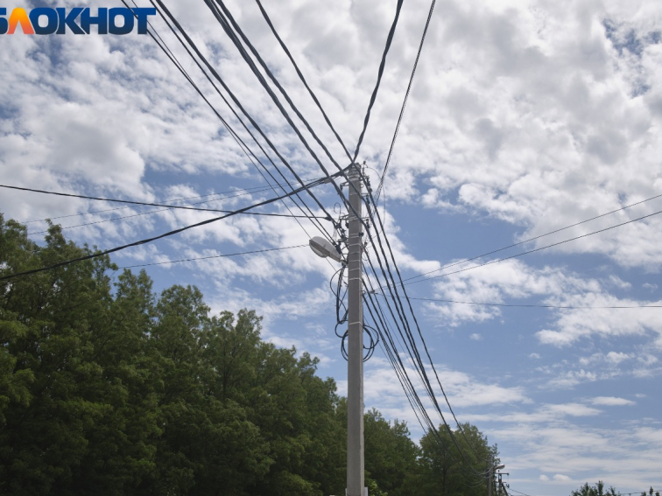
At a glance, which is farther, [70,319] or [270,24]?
[70,319]

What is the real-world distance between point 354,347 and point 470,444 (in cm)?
4058

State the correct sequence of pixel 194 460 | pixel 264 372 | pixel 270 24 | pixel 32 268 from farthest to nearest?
pixel 264 372, pixel 194 460, pixel 32 268, pixel 270 24

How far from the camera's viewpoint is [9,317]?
2158 centimetres

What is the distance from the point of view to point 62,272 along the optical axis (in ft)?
82.4

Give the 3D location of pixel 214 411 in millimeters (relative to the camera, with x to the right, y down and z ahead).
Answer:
(-5455, 7709, 29818)

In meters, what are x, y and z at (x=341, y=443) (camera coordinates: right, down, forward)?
(0.61, 11.69, 37.75)

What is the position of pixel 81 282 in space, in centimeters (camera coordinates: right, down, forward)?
(-998, 137, 2552)

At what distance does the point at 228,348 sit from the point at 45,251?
11593 millimetres

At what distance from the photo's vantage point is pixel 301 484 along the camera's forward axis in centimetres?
3261

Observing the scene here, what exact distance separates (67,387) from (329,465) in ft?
62.2

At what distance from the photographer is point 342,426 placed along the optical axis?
40.4 m

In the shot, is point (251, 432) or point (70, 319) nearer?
point (70, 319)

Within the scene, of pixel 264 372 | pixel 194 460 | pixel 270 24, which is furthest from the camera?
pixel 264 372

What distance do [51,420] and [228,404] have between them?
30.0ft

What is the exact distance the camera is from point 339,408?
144 feet

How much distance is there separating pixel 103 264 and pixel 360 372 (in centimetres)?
2217

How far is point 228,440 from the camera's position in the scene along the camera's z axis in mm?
29473

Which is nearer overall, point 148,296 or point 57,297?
point 57,297

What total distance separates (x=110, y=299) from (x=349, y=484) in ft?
72.0

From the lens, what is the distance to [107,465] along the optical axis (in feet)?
81.8

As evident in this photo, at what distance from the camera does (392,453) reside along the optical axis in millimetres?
46805

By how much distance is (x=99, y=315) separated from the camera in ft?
84.4
